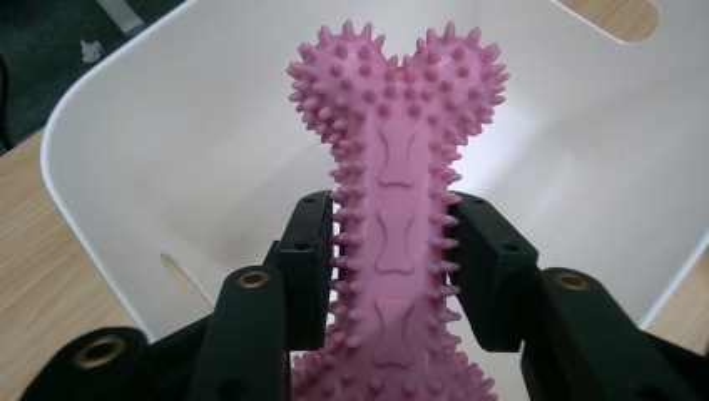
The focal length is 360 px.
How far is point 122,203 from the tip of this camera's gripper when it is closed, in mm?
108

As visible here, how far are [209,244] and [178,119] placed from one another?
0.088m

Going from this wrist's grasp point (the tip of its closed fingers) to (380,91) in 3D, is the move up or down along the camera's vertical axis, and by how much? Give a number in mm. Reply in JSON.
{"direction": "up", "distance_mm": 33}

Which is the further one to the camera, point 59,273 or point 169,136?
point 59,273

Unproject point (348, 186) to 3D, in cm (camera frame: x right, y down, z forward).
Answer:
(-0.1, -0.3, 8.2)

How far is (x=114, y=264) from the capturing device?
0.353 feet

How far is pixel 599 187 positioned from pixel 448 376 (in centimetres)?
22.2

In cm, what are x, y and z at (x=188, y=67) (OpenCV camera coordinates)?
(-7.2, -5.7, 15.6)

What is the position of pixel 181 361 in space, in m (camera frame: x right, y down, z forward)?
(-0.030, 0.028, 0.063)

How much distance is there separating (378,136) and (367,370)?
0.164 feet

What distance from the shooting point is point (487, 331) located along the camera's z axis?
0.076 metres

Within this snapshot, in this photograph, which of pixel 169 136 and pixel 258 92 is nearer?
pixel 169 136

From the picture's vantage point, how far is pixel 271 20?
0.176 m

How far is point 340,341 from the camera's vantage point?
0.250 feet

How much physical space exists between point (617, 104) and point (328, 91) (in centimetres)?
21.8

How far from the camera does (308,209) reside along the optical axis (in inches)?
3.50

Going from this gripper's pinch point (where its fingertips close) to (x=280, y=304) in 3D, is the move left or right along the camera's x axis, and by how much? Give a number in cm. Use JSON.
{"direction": "left", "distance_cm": 2.2}

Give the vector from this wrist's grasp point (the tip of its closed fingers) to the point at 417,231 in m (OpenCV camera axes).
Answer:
(0.004, -0.001, -0.035)

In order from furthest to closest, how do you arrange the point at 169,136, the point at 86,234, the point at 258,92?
the point at 258,92
the point at 169,136
the point at 86,234

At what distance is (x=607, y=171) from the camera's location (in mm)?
236

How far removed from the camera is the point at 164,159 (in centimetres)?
17.4

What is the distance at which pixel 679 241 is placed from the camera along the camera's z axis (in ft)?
0.369

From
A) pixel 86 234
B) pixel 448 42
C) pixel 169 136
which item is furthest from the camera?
pixel 169 136

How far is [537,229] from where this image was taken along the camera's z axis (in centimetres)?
24.9

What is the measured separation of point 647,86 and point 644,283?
14.7 cm

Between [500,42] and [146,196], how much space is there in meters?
0.246

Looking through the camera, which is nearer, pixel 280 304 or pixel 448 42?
pixel 280 304
